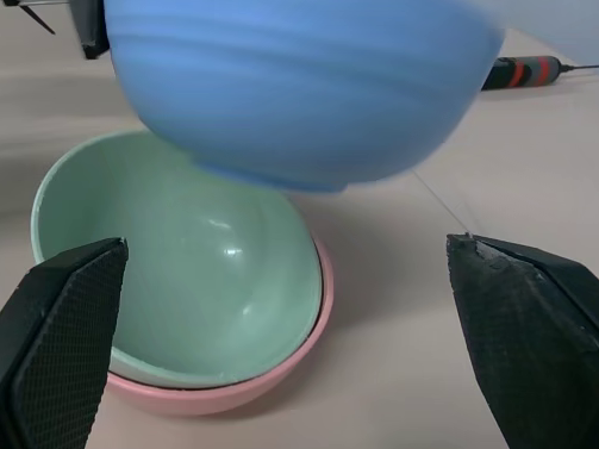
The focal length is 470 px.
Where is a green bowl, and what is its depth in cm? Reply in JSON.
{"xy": [222, 295], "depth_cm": 26.0}
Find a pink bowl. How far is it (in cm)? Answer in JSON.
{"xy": [161, 401], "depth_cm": 17.4}
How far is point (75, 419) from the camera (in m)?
0.072
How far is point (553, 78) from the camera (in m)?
0.546
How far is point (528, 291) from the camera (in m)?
0.072
